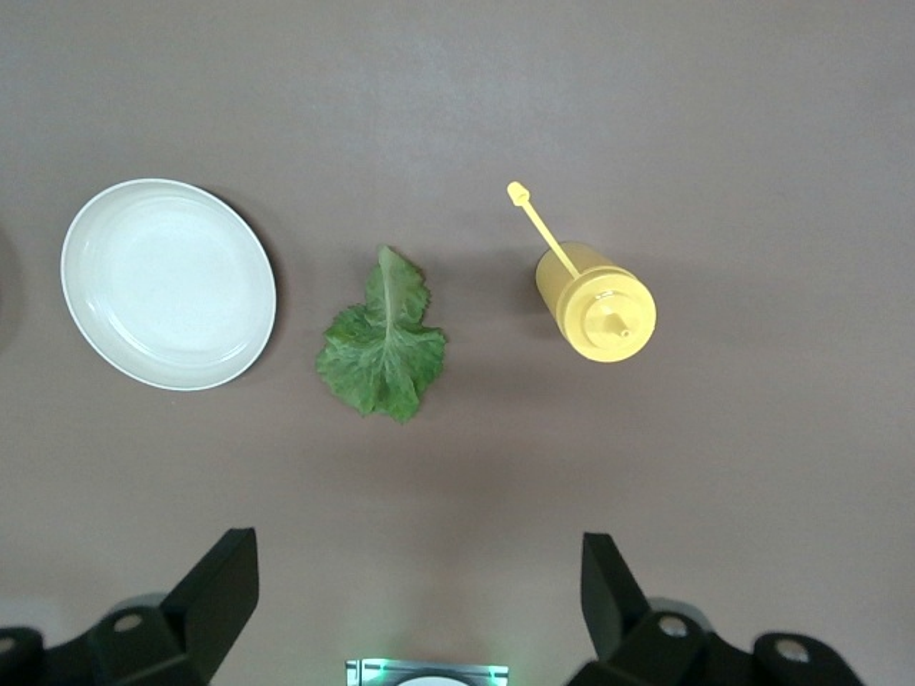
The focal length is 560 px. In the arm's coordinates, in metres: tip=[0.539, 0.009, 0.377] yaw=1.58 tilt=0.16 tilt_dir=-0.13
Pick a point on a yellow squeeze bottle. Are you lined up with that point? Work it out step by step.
Yellow squeeze bottle: at (602, 307)
Spot straight below the gripper: (453, 300)
Offset right in the image ≈ 0.100 m
Offset up in the image ≈ 0.028 m
Image right, in the arm's axes = (cos(yaw), sin(yaw)) = (cos(1.58), sin(1.58)) = (-0.009, 1.000)
Image up, in the arm's axes = (-sin(yaw), cos(yaw)) = (-1.000, -0.009)
Move = offset right * image right + offset up * image up = 0.100 * (-0.009, 1.000) + 0.028 * (-1.000, -0.009) = (-0.029, 0.100) m
Goal = tip + move = (0.539, 0.009) + (-0.029, 0.100) = (0.510, 0.109) m
Distance to move = sqrt((-0.029)^2 + 0.100^2) = 0.104 m
Lined up (within 0.02 m)? 0.104 >= 0.02, so no
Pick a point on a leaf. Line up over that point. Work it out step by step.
Leaf: at (379, 358)
Spot straight below the gripper: (453, 300)
Offset right in the image ≈ -0.071 m
Offset up in the image ≈ -0.051 m
Image right, in the arm's axes = (cos(yaw), sin(yaw)) = (cos(1.58), sin(1.58)) = (-0.009, 1.000)
Image up, in the arm's axes = (-sin(yaw), cos(yaw)) = (-1.000, -0.009)
Move = offset right * image right + offset up * image up = -0.071 * (-0.009, 1.000) + (-0.051) * (-1.000, -0.009) = (0.052, -0.071) m
Goal = tip + move = (0.539, 0.009) + (0.052, -0.071) = (0.591, -0.062) m
Distance to move = sqrt(0.052^2 + (-0.071)^2) = 0.088 m
Lined up to begin with (within 0.02 m)? 0.088 >= 0.02, so no
